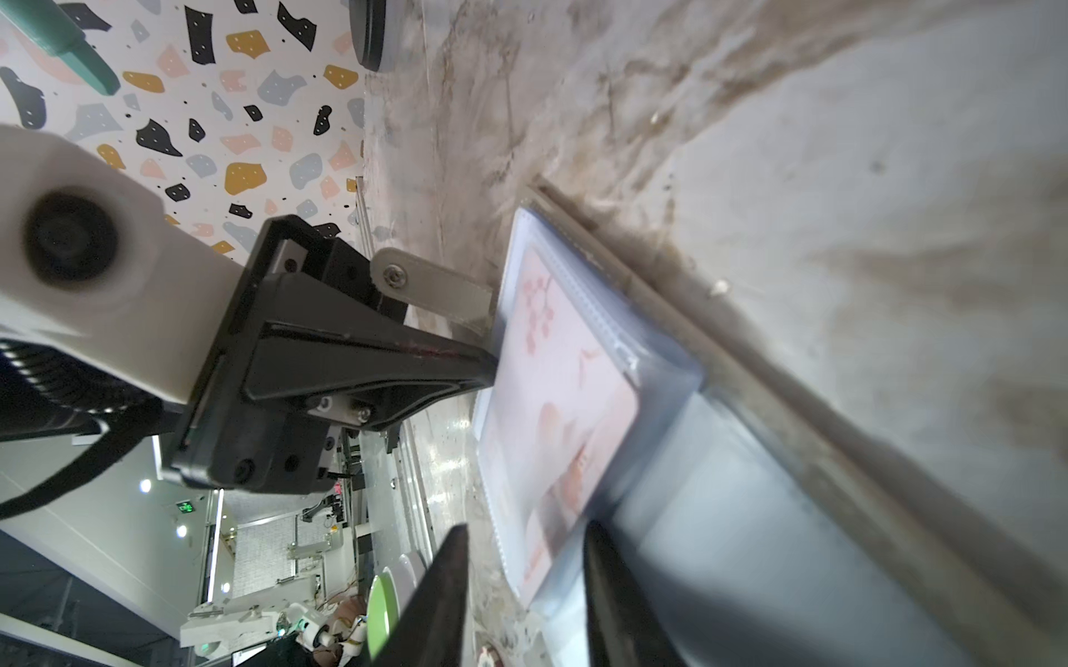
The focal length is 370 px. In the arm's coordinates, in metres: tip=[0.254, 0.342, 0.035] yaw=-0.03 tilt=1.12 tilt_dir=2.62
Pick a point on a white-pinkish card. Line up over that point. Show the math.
White-pinkish card: at (561, 413)
Going straight down, the gripper lands at: (541, 540)
Error right in the image ≈ 0.010 m
Error up in the image ≈ 0.033 m
Image right, in the arm's axes = (cos(yaw), sin(yaw)) = (cos(-0.03), sin(-0.03)) = (1.000, -0.030)
Image up, in the arm's axes = (-sin(yaw), cos(yaw)) = (0.030, 1.000)
Move = error right * image right + error up * image up = 0.010 * (1.000, -0.030) + 0.033 * (0.030, 1.000) = (0.011, 0.033) m
Goal = tip + move = (0.254, 0.342) + (0.011, 0.033) = (0.265, 0.375) m
Length of the move = sqrt(0.011^2 + 0.033^2) = 0.035 m
Lined up before moving (within 0.02 m)? 0.035 >= 0.02, so no
